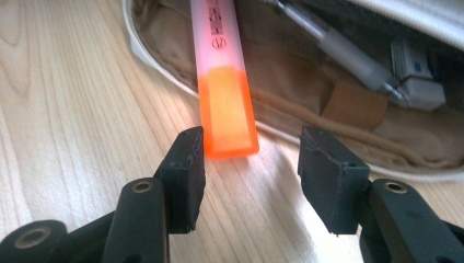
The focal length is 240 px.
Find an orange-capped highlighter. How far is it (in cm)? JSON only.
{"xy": [225, 109], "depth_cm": 9.4}
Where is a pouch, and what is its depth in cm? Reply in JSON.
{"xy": [406, 140], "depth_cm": 11.9}
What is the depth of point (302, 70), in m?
0.135
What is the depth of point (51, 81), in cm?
13.8
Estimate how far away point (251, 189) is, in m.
0.118
